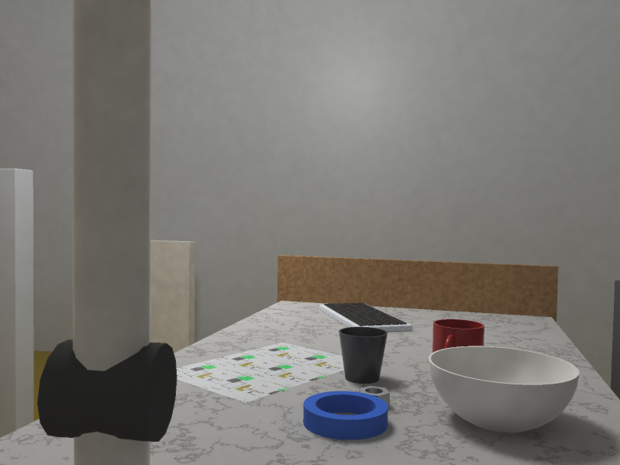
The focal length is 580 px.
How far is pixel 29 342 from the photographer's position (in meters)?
2.324

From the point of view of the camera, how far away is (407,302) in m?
1.584

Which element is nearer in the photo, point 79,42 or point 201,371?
point 79,42

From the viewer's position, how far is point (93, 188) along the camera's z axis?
0.407 meters

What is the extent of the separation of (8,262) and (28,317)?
9.40 inches

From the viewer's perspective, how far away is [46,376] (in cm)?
41.2

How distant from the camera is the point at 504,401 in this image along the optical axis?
25.90 inches

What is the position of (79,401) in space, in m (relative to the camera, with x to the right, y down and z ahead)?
(-0.162, 0.119, 0.406)

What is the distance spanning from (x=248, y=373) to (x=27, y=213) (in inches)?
68.06

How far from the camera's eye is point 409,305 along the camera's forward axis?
1.582 m

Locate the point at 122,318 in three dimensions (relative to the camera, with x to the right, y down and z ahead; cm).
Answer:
(-13.5, 6.2, 41.5)

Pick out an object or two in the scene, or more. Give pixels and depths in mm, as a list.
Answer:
- cup (363,353): 883 mm
- keyboard (364,317): 1351 mm

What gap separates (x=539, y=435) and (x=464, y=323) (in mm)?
316

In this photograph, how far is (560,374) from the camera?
2.485 ft

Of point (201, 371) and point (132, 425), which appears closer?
point (132, 425)

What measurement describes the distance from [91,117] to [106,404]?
202 mm

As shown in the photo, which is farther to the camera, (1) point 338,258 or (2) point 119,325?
(1) point 338,258

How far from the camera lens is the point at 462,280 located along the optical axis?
1544 millimetres
